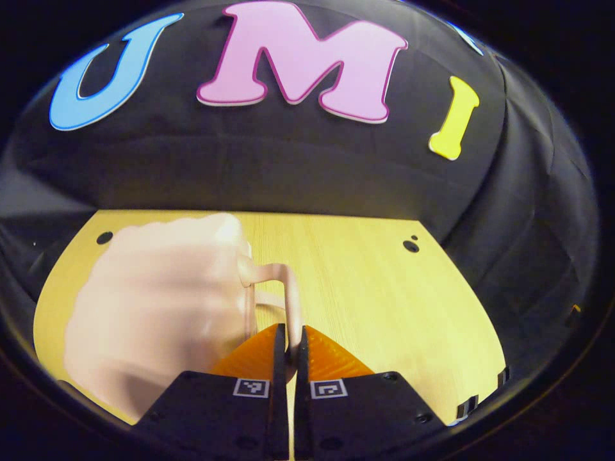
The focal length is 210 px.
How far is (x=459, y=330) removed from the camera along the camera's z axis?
1.176ft

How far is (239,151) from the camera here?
0.380m

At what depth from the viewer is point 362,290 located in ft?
1.431

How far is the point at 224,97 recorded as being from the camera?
26.7 centimetres

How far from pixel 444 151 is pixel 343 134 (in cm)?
31.9

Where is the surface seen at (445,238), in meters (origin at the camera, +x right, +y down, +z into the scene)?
(0.599, 0.035, 0.755)

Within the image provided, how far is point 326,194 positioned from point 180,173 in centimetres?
35.8

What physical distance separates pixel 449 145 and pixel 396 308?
0.510m

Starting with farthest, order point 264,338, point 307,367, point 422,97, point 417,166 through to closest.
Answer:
point 417,166
point 422,97
point 264,338
point 307,367

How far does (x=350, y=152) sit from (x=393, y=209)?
0.887ft

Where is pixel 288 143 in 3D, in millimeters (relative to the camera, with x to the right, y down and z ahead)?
(-36, -201, 385)

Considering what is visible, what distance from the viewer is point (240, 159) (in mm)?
397

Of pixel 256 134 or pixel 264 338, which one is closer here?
pixel 264 338

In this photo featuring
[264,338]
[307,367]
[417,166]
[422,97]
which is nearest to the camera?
[307,367]

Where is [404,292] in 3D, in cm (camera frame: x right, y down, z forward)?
(23.8, 17.0, 44.6)

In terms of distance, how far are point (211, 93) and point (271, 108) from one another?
117 millimetres

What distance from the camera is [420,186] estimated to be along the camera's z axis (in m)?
0.539

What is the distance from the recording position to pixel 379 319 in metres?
0.379

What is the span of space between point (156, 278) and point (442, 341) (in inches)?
21.68

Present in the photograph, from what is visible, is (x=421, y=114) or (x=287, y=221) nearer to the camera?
(x=421, y=114)

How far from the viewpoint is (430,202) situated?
0.598m

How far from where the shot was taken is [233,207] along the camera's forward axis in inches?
19.92

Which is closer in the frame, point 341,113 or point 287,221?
point 341,113
